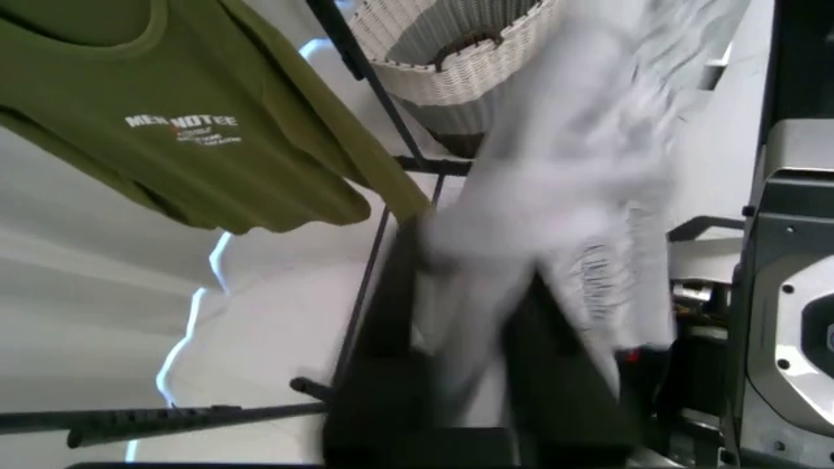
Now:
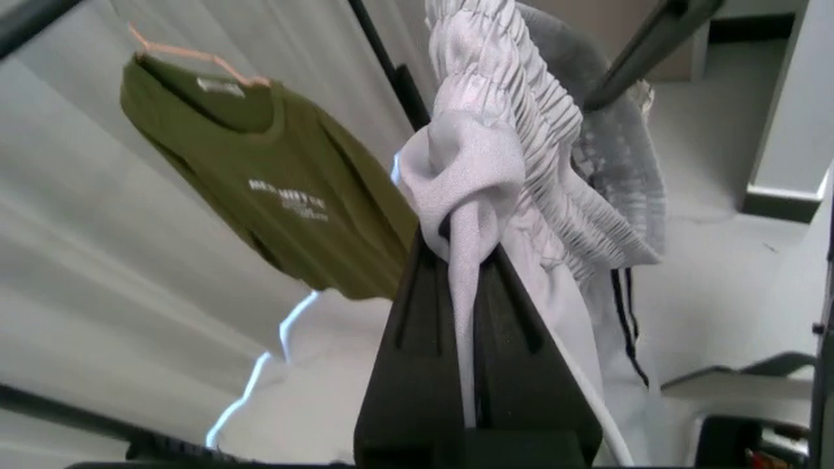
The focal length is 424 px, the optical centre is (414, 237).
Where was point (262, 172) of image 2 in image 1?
[143, 100]
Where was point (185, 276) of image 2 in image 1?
[83, 225]
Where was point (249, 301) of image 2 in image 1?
[168, 239]
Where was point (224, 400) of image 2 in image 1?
[167, 343]
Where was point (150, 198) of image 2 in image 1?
[4, 140]
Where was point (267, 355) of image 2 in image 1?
[202, 290]
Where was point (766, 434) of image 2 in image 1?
[677, 289]
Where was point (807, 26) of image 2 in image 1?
out of view
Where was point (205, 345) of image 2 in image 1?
[129, 294]
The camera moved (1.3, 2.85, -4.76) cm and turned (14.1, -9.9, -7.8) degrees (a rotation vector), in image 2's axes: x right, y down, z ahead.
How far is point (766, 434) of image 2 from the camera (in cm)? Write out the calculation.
In image 1: (677, 289)
Lens distortion: small
Corrected for the turn = (677, 289) rotated by (-14.1, 9.9, 7.8) degrees = (800, 467)
Shift in x = 800 - 766 = 34 px
Pixels from centre = 800 - 414 = 386 px
Depth = (focal length · move right - pixels from centre · move ahead) / shift = (424 · 1.3 - 386 · (-4.76)) / 34 = (551.2 - (-1837.36)) / 34 = 2388.56 / 34 = 70.3 cm
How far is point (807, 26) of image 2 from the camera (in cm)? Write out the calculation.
In image 1: out of view, so can't triangulate
Estimated depth ≈ 79.9 cm
